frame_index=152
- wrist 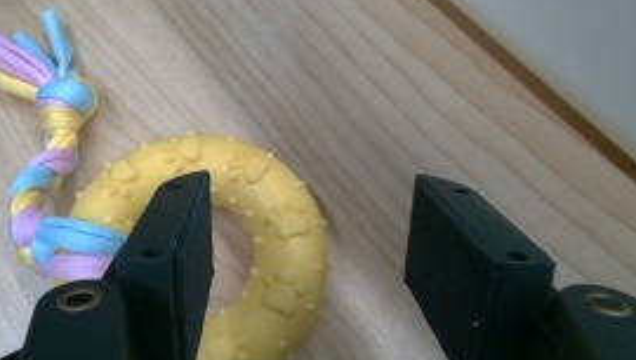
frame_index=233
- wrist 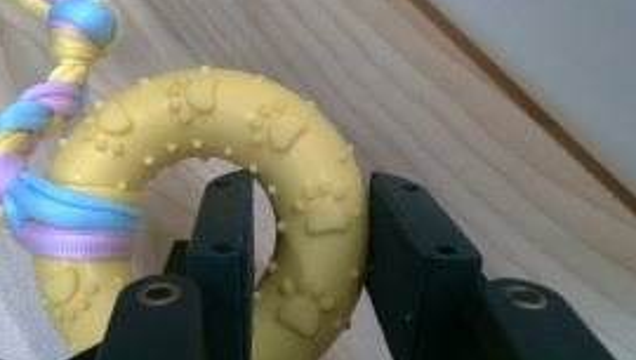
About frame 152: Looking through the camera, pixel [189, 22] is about 17 centimetres away.
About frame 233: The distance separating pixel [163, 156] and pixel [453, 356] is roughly 6 centimetres.
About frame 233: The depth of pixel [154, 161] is 10 centimetres.
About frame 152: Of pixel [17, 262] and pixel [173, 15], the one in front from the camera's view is pixel [17, 262].
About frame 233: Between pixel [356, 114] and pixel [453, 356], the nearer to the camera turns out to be pixel [453, 356].
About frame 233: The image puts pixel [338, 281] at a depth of 9 centimetres.
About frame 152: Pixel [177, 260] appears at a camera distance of 7 centimetres.
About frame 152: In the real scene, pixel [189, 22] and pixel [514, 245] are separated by 14 centimetres, point to point.
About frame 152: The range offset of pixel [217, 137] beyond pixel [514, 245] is 6 centimetres.
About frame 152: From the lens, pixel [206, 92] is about 16 centimetres away.
